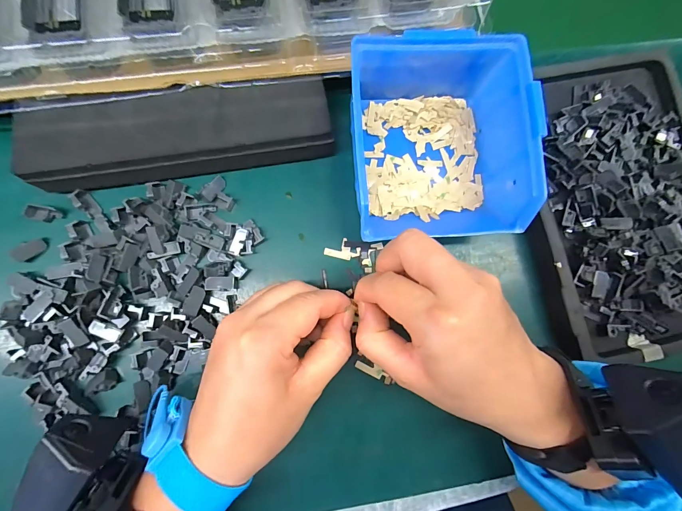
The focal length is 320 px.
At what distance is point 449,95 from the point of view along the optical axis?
10.69 inches

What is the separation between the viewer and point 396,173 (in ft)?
0.855

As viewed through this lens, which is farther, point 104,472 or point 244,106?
point 244,106

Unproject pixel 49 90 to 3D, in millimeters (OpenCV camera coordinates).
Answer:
(-200, -113, 217)

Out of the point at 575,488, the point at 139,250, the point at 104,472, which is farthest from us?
the point at 139,250

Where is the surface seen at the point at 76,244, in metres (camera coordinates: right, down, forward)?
(-0.199, -0.008, 0.239)

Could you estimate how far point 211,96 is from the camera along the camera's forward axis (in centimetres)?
23.3

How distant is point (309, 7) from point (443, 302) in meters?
0.219

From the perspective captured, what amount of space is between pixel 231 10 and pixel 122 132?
0.373ft

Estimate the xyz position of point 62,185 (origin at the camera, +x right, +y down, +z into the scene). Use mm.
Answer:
(-207, -52, 236)

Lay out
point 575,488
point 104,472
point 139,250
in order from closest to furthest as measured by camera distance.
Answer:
point 104,472, point 575,488, point 139,250

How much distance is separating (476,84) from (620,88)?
0.123 meters

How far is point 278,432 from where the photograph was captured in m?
0.160

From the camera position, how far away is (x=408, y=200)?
0.842 feet

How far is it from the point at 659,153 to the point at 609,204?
7.7 centimetres

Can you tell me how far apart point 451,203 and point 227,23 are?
0.682 ft

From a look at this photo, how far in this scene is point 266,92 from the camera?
23.6cm

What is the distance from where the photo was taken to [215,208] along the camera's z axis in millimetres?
253

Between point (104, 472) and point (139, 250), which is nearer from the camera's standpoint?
point (104, 472)

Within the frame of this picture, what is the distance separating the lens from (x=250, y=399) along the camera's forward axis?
5.93 inches

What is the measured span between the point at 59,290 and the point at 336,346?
20.6 centimetres

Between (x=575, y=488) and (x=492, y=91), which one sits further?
(x=492, y=91)

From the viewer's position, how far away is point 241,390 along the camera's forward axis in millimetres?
150
